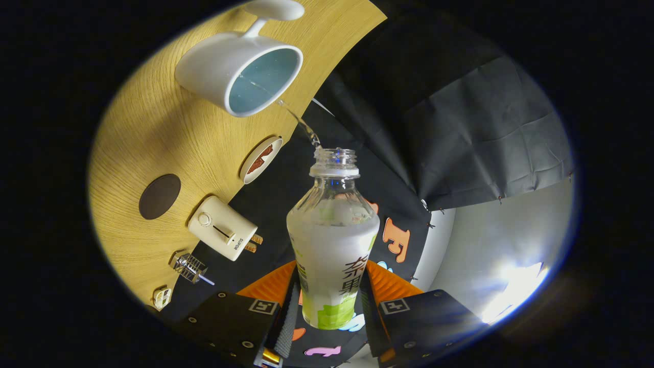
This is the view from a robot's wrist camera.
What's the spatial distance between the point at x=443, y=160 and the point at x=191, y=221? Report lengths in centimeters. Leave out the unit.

127.5

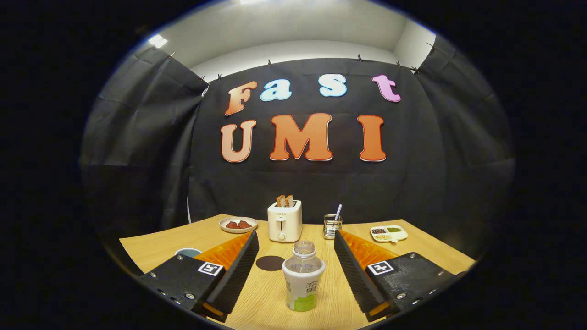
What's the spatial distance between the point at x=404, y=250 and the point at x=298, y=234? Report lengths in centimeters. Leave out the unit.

40.2

